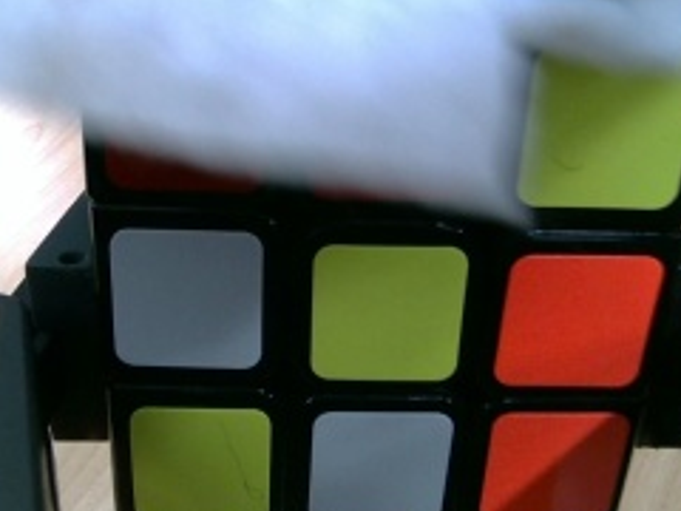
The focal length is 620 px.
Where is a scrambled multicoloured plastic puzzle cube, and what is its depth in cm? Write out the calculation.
Location: (378, 367)
Edges: (100, 292), (668, 292)
Span in the image = 668 - 100 = 568 px
Actual span ≈ 6.5 cm
Distance from the camera = focal length × actual span / span in the image = 620 × 6.5 / 568 = 7.1 cm
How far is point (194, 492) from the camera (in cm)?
7.7
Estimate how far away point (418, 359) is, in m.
0.071
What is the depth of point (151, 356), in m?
0.072
